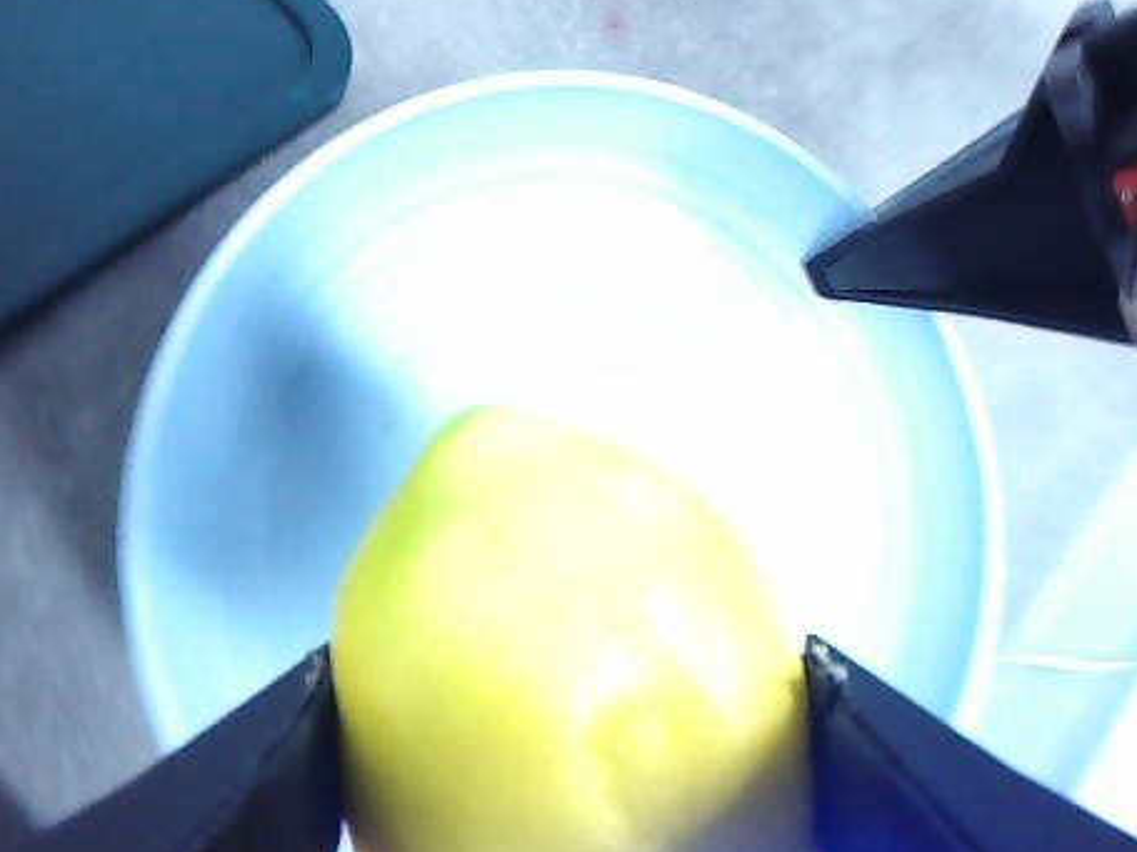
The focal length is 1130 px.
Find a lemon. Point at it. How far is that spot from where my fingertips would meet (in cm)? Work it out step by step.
Where the fingertips would meet: pixel (575, 675), depth ≈ 13.3 cm
Lemon: pixel (570, 720), depth ≈ 10.6 cm
Forward = object depth − fingertip depth = 10.6 − 13.3 = -2.7 cm
Right of the fingertips ≈ 0.0 cm
Down from the fingertips ≈ -0.1 cm
Straight-line distance = √(forward² + right² + down²) = √((-2.7)² + 0.0² + (-0.1)²) = 2.7 cm
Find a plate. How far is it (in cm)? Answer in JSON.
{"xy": [261, 398], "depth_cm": 23.8}
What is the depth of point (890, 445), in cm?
27.6
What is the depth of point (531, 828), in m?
0.106
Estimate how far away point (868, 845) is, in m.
0.109
